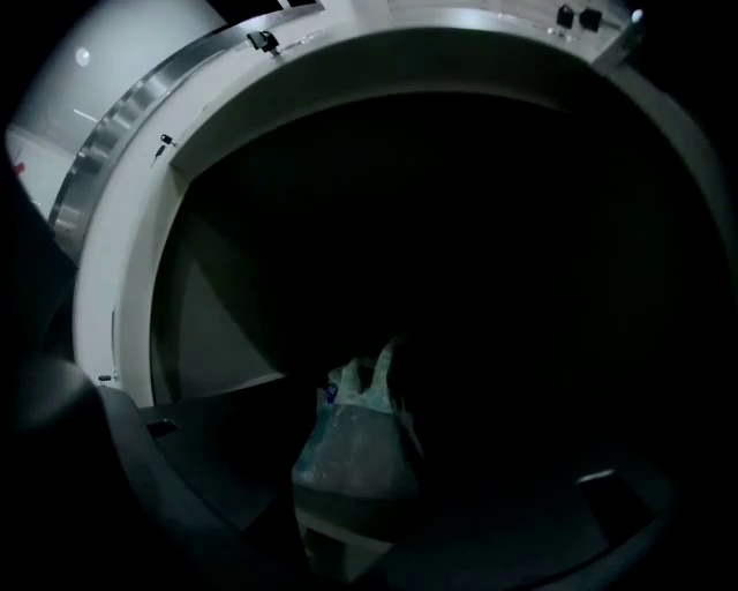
[request] Tell me whether the point at x=257, y=364 is closer to the camera than the point at x=213, y=245.
[A] Yes
[B] No
[reply] B
[request] how far the point at x=218, y=244 from the point at x=236, y=294
[A] 6 cm
[B] 3 cm
[reply] A
[request] Estimate how far from the lens the point at x=236, y=294 is.
[A] 96 cm
[B] 32 cm
[C] 18 cm
[D] 55 cm
[reply] C
[request] How far back is the point at x=231, y=319 relative to the point at x=218, y=244, as seen by the camera?
[A] 2 cm
[B] 3 cm
[C] 1 cm
[reply] B
[request] Nearer to camera: the point at x=260, y=154, or the point at x=247, y=287?
[A] the point at x=260, y=154
[B] the point at x=247, y=287
[reply] A
[request] How far is the point at x=257, y=364 away from the point at x=213, y=245?
[A] 8 cm
[B] 4 cm
[C] 17 cm
[reply] C
